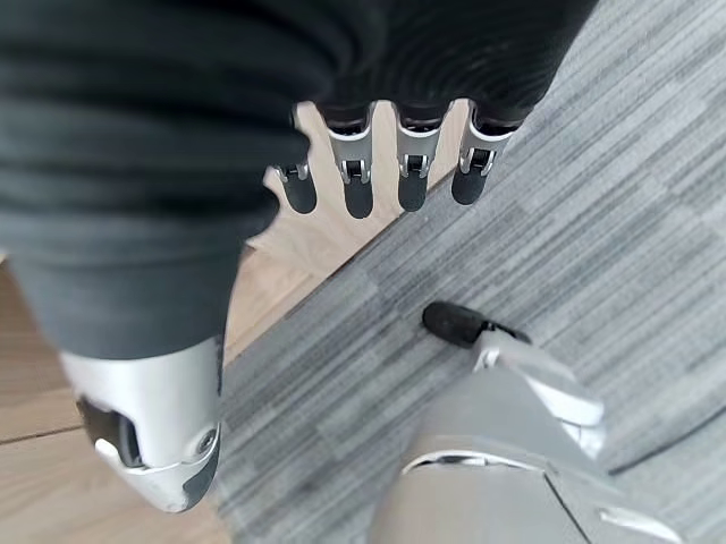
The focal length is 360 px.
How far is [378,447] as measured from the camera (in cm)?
62.9

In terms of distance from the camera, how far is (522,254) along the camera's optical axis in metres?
0.608

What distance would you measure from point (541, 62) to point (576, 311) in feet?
1.972

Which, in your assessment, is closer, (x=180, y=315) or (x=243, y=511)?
(x=180, y=315)

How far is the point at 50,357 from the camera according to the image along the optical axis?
0.536 meters

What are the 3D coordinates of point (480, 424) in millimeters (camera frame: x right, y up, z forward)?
(91, -92, 241)

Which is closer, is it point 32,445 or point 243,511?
point 32,445

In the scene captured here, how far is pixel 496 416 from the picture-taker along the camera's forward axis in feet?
0.844

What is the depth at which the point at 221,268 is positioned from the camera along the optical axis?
0.217 ft

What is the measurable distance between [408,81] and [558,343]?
61.1cm

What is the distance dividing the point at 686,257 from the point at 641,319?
11.5cm

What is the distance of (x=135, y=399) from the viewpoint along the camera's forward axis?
6.8 centimetres

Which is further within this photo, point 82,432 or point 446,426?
point 82,432

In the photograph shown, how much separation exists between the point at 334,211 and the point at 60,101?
44.6cm

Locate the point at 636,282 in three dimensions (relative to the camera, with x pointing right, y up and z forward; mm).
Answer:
(456, 7, 560)

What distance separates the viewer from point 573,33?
77mm

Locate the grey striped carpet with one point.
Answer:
(589, 203)

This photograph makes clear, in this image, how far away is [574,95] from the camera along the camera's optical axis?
0.613 m
